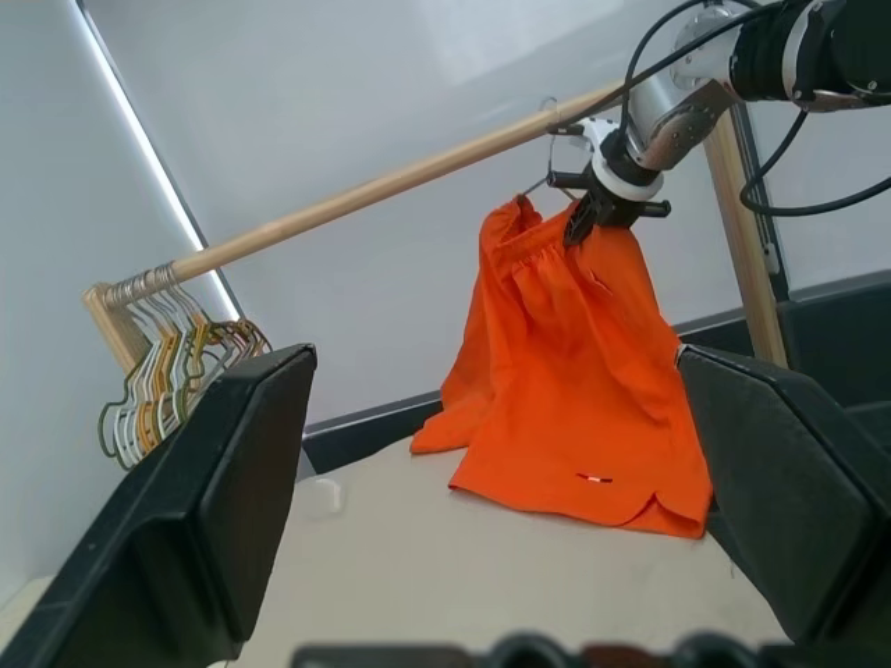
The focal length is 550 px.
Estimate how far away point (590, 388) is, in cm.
58.1
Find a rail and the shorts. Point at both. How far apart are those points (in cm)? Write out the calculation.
Rail: pixel (404, 184), depth ≈ 67.5 cm
Shorts: pixel (571, 377), depth ≈ 60.8 cm
Gap in the image plane ≈ 29.9 cm
Depth gap = 67.5 − 60.8 = 6.7 cm
Distance = √(gap in the image plane² + depth gap²) = √(29.9² + 6.7²) = 30.6 cm
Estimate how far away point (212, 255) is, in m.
0.698
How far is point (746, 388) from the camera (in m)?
0.082
